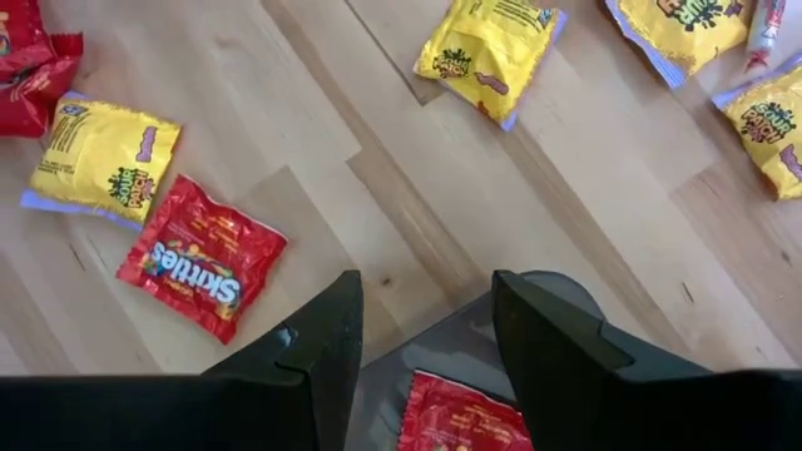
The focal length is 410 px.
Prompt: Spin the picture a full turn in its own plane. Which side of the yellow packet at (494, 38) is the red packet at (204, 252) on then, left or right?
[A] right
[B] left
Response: [B]

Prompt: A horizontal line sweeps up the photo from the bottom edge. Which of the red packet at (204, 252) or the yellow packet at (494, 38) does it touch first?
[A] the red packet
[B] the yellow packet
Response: [A]

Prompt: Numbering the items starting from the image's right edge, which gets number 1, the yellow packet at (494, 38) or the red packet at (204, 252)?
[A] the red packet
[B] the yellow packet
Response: [B]

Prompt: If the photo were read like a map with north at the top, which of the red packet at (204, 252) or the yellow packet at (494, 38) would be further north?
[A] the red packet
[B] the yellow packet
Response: [B]

